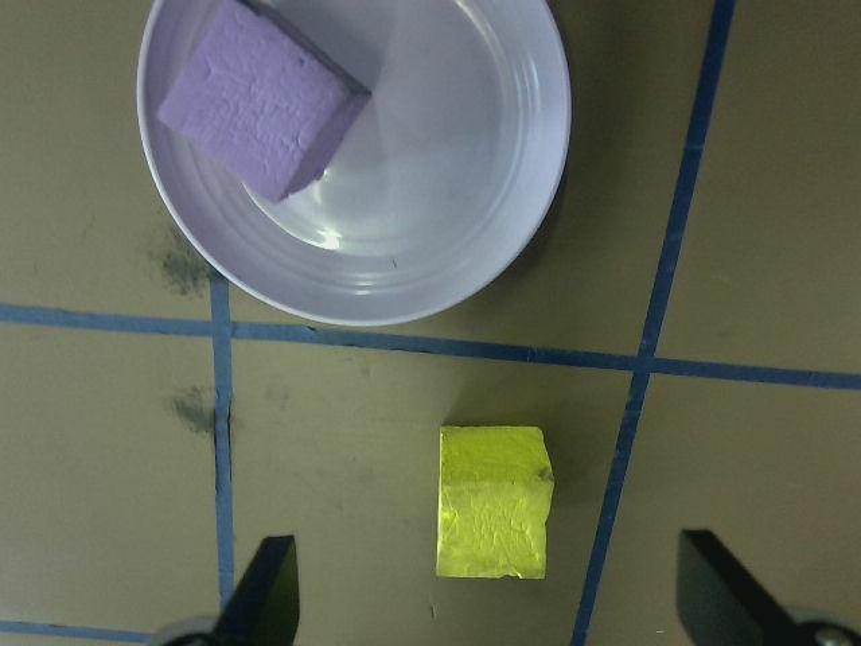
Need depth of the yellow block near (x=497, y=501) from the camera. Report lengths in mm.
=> The depth is 320 millimetres.
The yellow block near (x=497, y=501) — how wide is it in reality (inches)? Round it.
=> I'd estimate 2 inches.
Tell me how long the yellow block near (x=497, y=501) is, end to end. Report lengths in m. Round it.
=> Maybe 0.08 metres.
